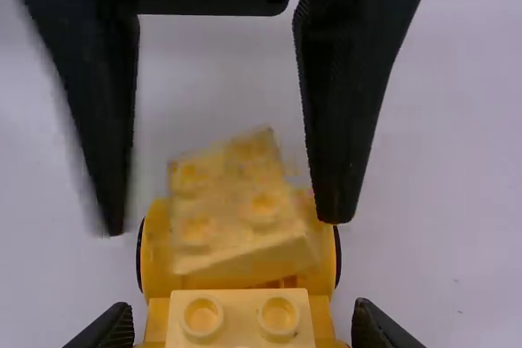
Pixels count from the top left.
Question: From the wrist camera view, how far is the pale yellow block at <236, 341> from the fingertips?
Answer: The fingertips are 0.026 metres from the pale yellow block at <236, 341>.

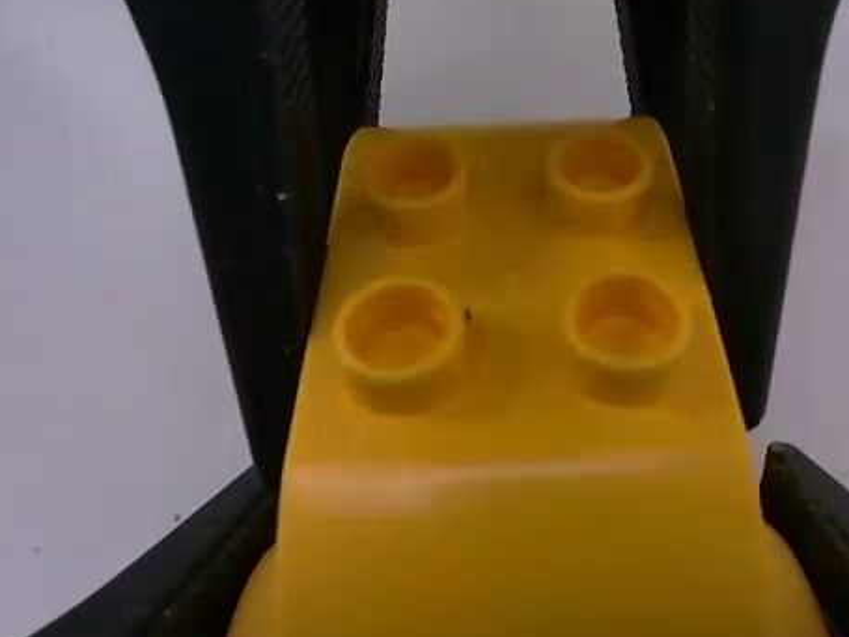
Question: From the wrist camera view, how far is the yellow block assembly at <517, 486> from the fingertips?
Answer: The fingertips are 0.049 metres from the yellow block assembly at <517, 486>.

